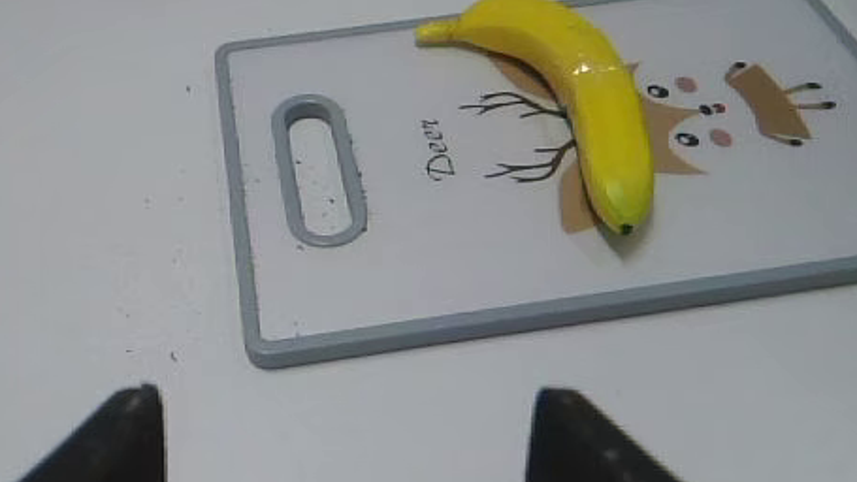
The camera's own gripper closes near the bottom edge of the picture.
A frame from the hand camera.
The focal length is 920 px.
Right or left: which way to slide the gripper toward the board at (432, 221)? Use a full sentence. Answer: For alignment with the board at (432, 221), the direction of travel is right.
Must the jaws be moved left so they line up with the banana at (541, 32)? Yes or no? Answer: No.
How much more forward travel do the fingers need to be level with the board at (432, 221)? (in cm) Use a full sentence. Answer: The along-axis distance from the fingertips to the board at (432, 221) works out to 32.9 centimeters.
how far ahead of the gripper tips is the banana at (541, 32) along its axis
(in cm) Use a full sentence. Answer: Counting only the direction the gripper points, the banana at (541, 32) is ahead of the jaw tips by 40.9 centimeters.
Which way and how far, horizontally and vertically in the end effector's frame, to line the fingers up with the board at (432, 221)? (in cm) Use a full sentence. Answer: To line the gripper up with the board at (432, 221) in its own frame, it should move 4.7 centimeters right and 9.3 centimeters down.
